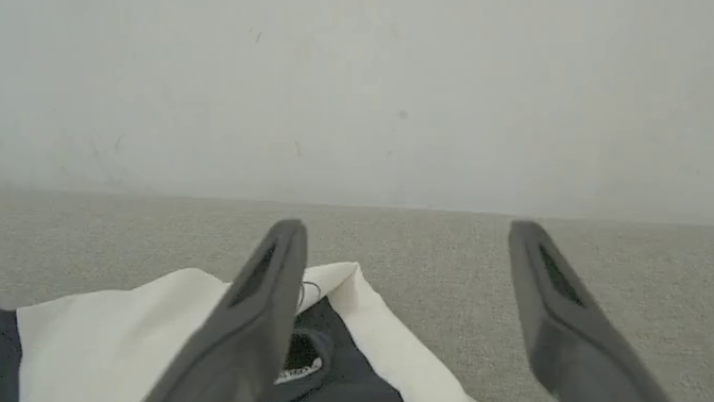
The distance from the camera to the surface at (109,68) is 622 mm.
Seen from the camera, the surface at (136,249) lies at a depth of 407 mm.
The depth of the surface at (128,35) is 595 mm.
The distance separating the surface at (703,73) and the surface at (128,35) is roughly 605 mm.
